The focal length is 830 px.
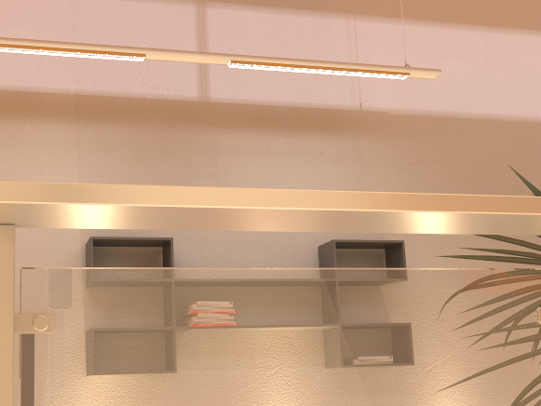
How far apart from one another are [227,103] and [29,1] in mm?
1411

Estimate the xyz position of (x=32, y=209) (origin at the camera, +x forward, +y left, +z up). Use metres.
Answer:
(1.12, 0.33, -0.01)

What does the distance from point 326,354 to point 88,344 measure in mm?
389

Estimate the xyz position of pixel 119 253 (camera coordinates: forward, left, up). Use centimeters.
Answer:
(499, 92, -31)

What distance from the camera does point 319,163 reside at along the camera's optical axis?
18.2 feet

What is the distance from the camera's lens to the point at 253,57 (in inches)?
190

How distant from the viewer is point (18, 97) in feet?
16.4

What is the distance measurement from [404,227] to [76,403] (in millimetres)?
601

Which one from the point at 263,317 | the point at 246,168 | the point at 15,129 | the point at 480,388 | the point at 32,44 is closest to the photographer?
the point at 263,317

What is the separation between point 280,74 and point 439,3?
1413 millimetres

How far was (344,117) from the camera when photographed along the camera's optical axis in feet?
18.7

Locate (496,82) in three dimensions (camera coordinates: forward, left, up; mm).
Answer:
(6163, -1642, 876)

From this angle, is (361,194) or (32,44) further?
(32,44)

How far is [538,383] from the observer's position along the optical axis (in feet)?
4.85

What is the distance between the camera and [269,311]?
1.35m

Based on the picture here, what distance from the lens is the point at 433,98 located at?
235 inches

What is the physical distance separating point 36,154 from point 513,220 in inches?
159

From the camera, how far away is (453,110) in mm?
5987

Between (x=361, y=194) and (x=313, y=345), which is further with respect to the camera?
(x=313, y=345)

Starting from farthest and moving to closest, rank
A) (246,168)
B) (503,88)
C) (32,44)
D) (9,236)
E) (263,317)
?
(503,88) → (246,168) → (32,44) → (263,317) → (9,236)

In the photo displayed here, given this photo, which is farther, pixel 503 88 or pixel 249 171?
pixel 503 88

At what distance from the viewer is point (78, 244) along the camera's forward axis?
492 centimetres

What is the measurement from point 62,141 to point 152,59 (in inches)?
31.9
